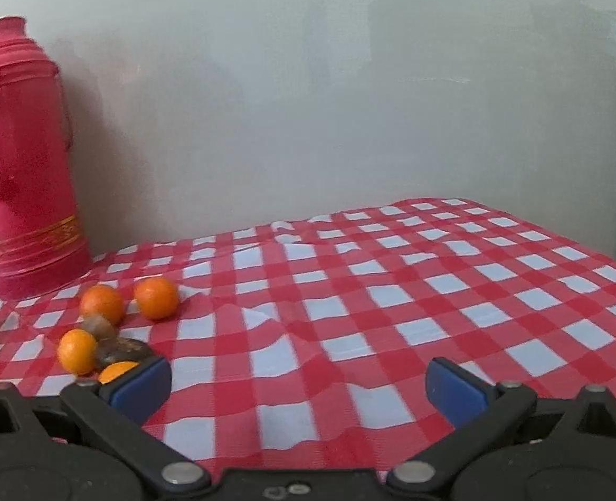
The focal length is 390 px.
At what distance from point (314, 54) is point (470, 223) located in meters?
0.324

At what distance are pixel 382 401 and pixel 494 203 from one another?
56.7cm

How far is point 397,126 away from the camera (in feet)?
1.912

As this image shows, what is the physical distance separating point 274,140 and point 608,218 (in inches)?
31.29

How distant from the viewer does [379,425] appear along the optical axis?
18.6cm

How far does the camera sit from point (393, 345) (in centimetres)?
25.6

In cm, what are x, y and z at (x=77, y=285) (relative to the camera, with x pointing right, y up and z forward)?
(-27.8, -4.0, 41.6)

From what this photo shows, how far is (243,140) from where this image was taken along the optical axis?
1.788ft

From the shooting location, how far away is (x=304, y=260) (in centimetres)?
41.8

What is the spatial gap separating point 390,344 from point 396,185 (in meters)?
0.400

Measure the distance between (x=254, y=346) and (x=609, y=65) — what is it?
0.950 metres

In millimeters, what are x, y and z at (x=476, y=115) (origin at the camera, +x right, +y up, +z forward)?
(288, 233, 603)

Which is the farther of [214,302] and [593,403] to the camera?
[214,302]

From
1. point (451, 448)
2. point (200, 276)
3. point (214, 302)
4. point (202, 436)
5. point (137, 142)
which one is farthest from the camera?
point (137, 142)

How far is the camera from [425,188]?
622 millimetres

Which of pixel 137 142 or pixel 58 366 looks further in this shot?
pixel 137 142

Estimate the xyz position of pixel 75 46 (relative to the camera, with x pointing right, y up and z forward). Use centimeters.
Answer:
(-33.9, 30.5, 44.7)

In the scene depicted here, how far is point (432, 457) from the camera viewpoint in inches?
2.33

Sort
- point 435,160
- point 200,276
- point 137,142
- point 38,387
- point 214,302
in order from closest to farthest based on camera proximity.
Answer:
point 38,387 < point 214,302 < point 200,276 < point 137,142 < point 435,160

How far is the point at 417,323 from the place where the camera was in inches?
11.01

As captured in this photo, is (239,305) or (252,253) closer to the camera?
(239,305)

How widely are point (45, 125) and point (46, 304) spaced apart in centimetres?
21.4

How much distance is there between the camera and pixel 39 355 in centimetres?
27.2
